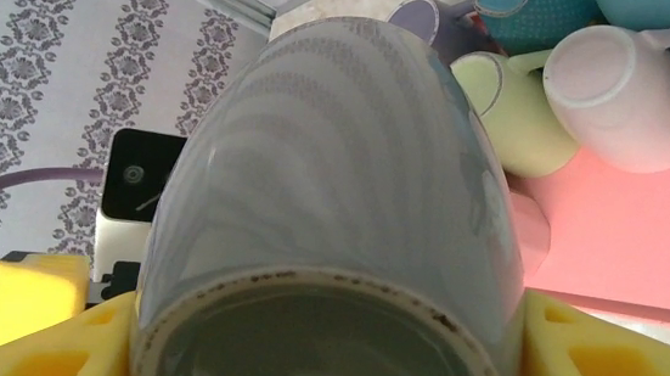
The fingertips would draw level with the pink mug at (612, 78) after a forward move of 19.1 cm.
Depth aside, aligning with the white mug at (339, 178) needs a move of 0.3 cm right and 3.9 cm up.
To bring the tool in line with the pink mug at (612, 78), nudge it right.
